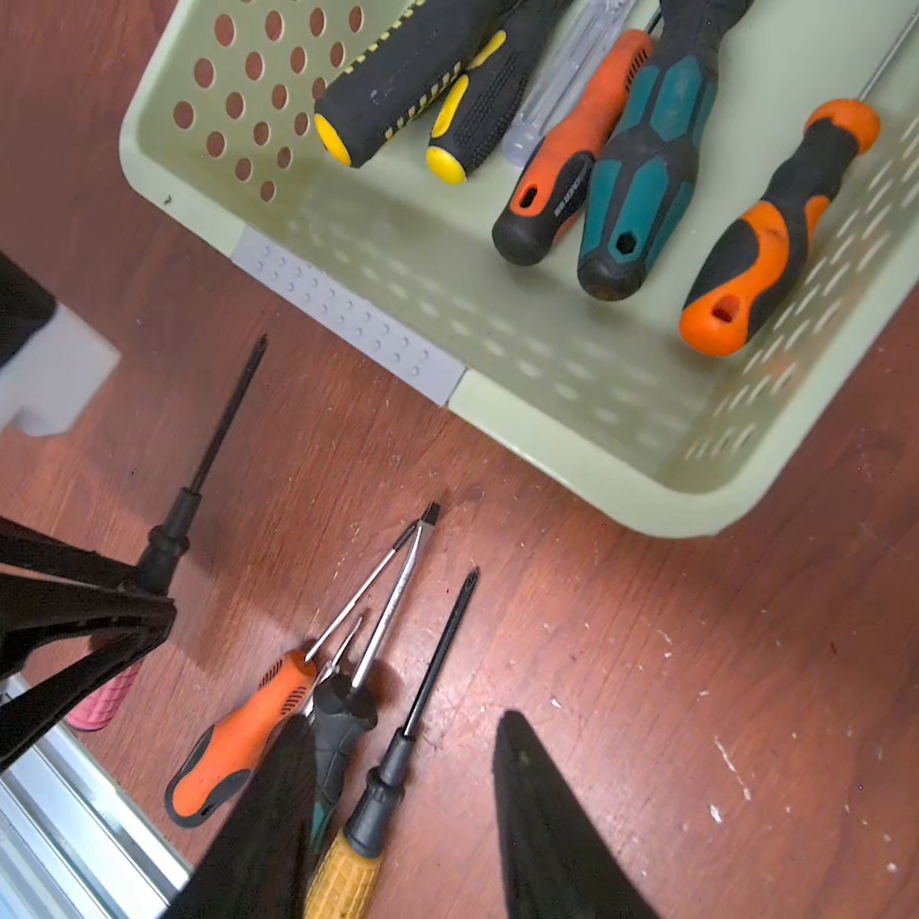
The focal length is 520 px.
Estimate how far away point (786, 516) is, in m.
0.169
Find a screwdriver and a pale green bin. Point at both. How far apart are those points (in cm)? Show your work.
Screwdriver: at (645, 167), depth: about 16.1 cm
Pale green bin: at (645, 407), depth: about 18.3 cm
Gap across the image: about 6.9 cm
Depth gap = 18.3 - 16.1 = 2.2 cm
Straight-line distance = sqrt(gap across the image^2 + depth gap^2) = sqrt(6.9^2 + 2.2^2) = 7.2 cm
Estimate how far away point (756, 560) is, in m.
0.171
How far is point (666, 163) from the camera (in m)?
0.160
